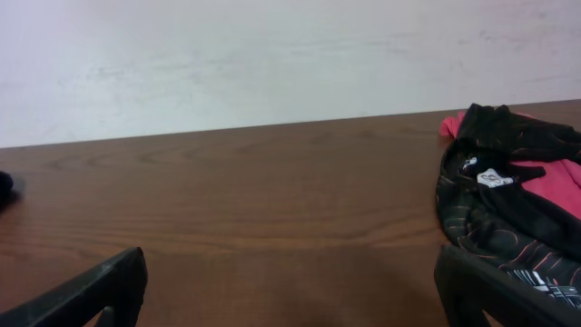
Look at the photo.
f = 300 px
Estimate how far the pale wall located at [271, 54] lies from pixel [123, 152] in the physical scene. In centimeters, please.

Best guess: 35.2 cm.

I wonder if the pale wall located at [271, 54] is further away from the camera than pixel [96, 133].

No.

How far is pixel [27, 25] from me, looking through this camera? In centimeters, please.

About 54.9 cm from the camera.

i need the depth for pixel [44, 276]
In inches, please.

Estimated at 13.0 in.

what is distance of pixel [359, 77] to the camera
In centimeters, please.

Around 55.2 cm.

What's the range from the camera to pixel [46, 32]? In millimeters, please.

The camera is 552 mm from pixel [46, 32].

